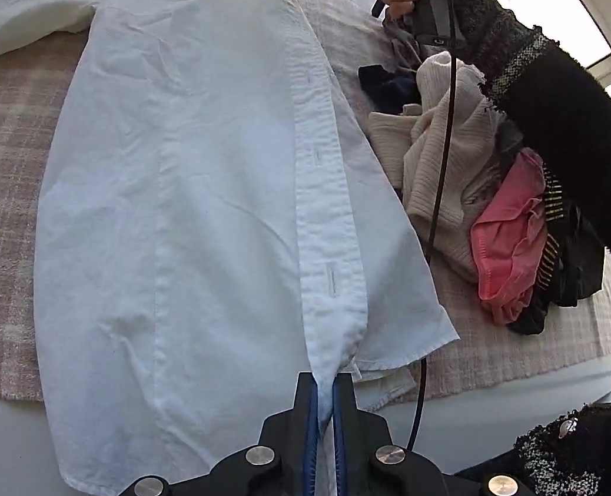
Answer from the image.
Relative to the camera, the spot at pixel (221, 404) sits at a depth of 0.165 meters.
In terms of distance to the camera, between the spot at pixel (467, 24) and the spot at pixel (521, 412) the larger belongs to the spot at pixel (521, 412).
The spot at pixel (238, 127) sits 0.247 meters from the camera.
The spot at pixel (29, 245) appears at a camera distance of 0.168 meters.
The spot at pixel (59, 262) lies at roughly 0.164 meters from the camera.
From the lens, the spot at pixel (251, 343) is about 0.182 meters away.
